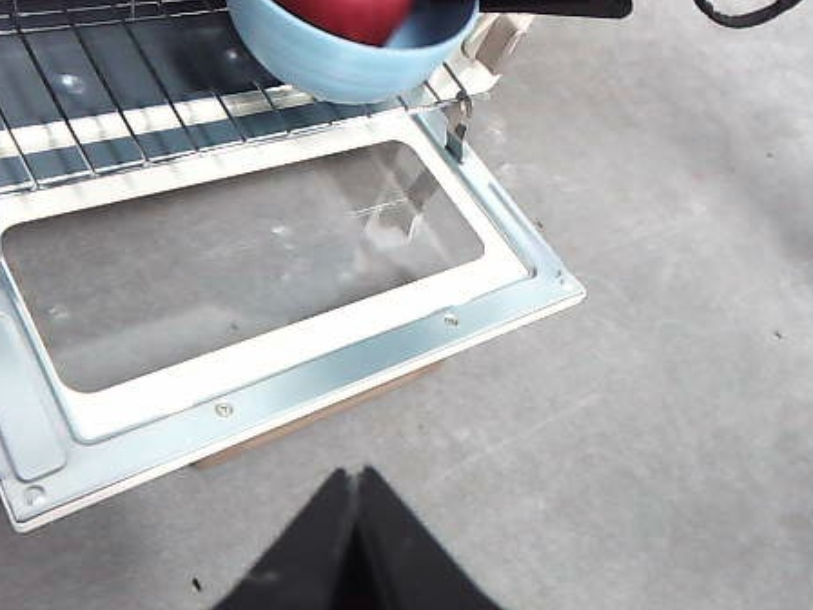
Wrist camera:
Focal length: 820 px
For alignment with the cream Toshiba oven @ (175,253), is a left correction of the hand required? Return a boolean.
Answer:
true
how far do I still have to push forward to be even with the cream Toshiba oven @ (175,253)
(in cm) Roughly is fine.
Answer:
30
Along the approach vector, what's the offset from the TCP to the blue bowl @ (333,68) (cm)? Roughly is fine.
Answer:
26
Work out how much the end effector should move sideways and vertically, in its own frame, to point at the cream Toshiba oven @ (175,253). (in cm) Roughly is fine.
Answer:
9 to the left, then 6 down
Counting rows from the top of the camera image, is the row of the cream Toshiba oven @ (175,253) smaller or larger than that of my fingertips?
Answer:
smaller
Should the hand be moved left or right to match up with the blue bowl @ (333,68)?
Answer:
left
